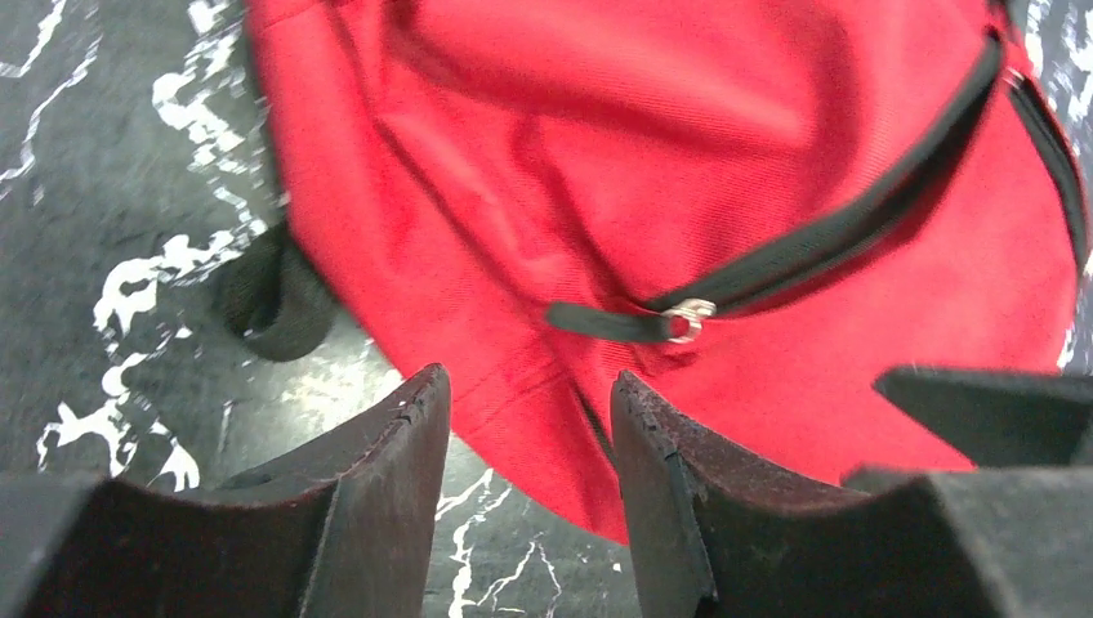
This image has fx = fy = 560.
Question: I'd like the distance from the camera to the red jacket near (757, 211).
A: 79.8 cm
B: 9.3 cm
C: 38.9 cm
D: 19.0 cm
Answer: D

